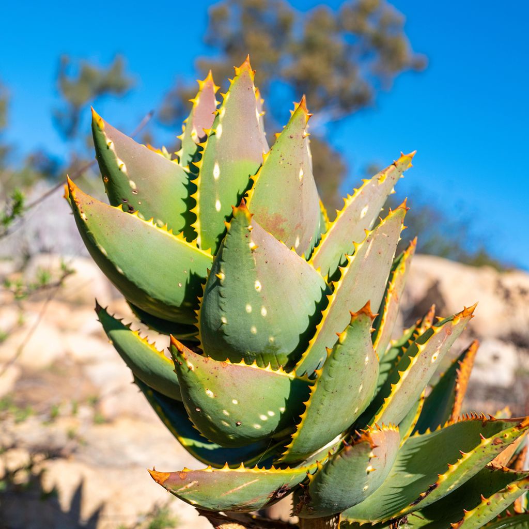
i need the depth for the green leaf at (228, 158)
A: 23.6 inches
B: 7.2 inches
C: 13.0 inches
A
